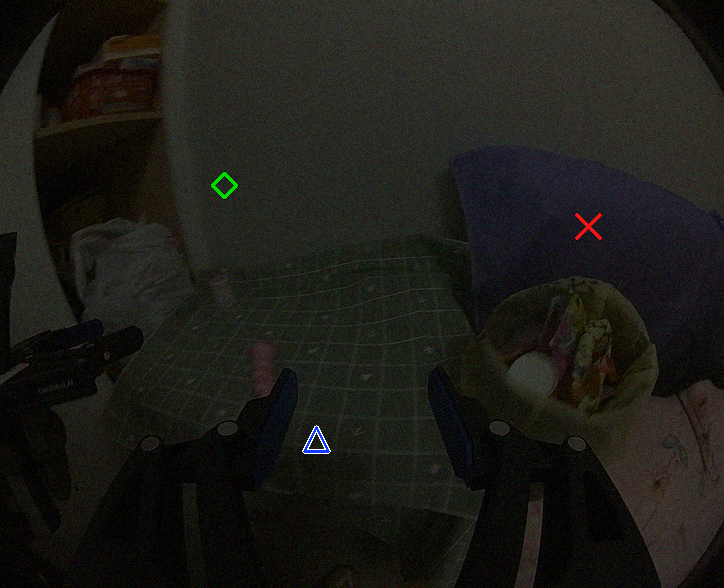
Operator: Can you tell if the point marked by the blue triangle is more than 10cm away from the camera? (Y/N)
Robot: Y.
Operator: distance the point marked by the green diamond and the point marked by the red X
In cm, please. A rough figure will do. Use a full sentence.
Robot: The distance of the point marked by the green diamond from the point marked by the red X is about 75cm.
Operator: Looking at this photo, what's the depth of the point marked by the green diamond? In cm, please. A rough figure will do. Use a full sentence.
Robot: In camera coordinates, the point marked by the green diamond has a depth of 54cm.
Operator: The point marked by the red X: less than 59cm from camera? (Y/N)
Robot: Y.
